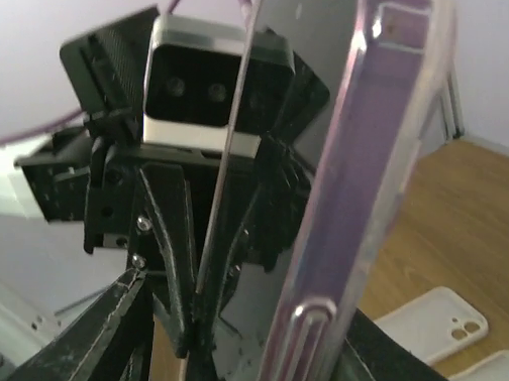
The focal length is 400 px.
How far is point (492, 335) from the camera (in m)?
0.446
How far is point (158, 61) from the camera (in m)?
0.161
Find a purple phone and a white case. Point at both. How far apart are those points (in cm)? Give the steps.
Purple phone: pixel (400, 11), depth ≈ 4.6 cm
White case: pixel (437, 324), depth ≈ 47.7 cm
Difference in the image plane ≈ 33.3 cm
Depth difference = 47.7 − 4.6 = 43.1 cm
Straight-line distance = √(difference in the image plane² + depth difference²) = √(33.3² + 43.1²) = 54.5 cm
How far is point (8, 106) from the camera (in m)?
0.652
